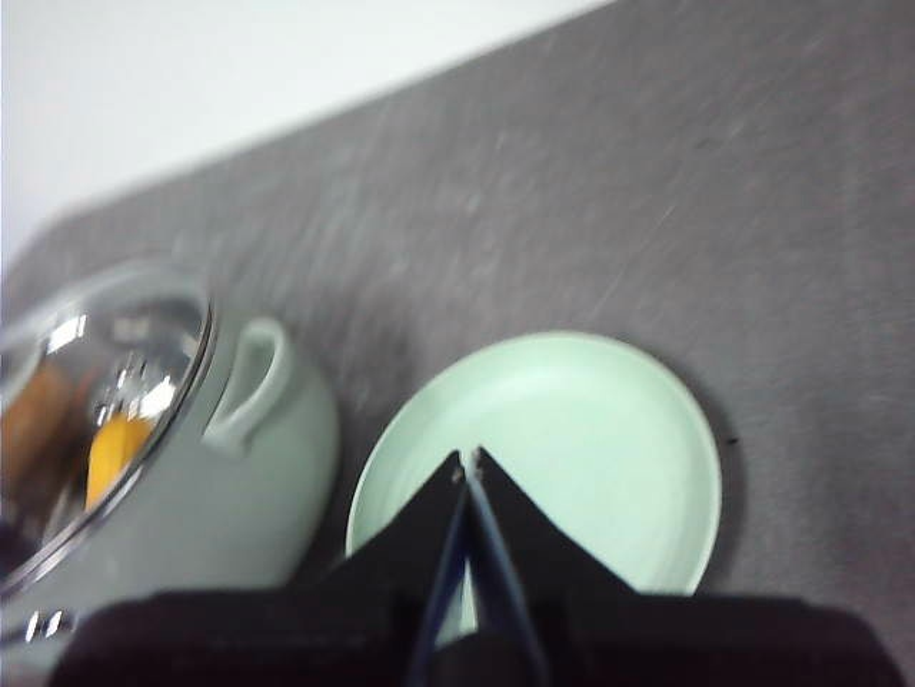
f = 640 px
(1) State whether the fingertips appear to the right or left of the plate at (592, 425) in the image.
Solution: Left.
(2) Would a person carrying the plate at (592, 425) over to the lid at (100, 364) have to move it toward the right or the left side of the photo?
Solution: Left.
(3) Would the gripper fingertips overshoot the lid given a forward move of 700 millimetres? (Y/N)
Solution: Y.
